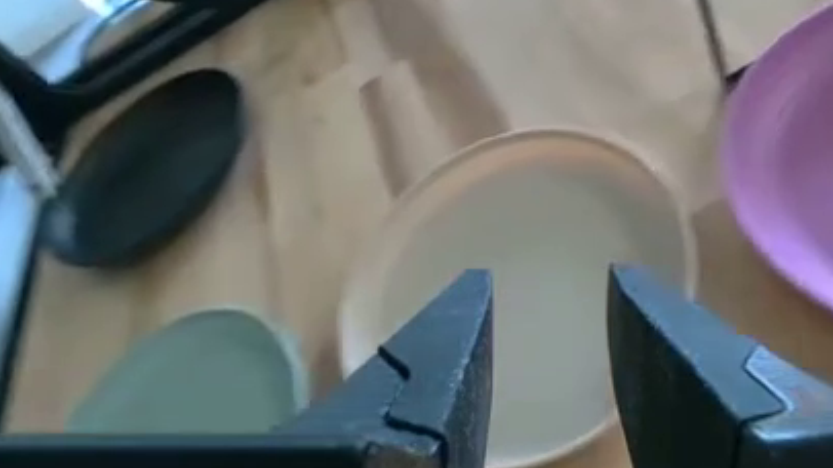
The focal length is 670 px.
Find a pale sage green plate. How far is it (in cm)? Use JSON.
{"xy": [212, 380], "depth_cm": 39.4}
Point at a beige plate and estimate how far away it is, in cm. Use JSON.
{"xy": [544, 208], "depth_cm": 37.0}
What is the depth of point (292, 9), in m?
0.648
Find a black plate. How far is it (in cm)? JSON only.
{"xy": [142, 181], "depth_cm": 55.7}
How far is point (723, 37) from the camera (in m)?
0.392
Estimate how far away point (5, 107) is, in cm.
61.8
